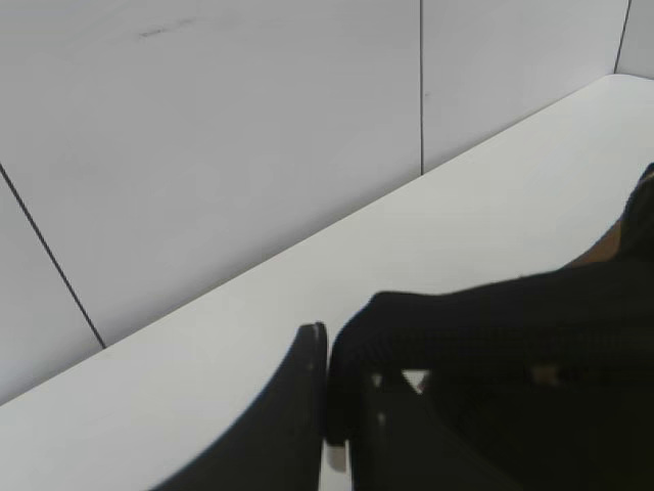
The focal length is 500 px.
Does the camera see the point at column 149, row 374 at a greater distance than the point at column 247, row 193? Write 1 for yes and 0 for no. 0
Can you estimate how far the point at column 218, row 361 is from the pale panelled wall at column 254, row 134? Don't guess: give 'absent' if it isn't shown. around 18.4cm
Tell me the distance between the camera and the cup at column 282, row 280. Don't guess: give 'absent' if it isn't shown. absent
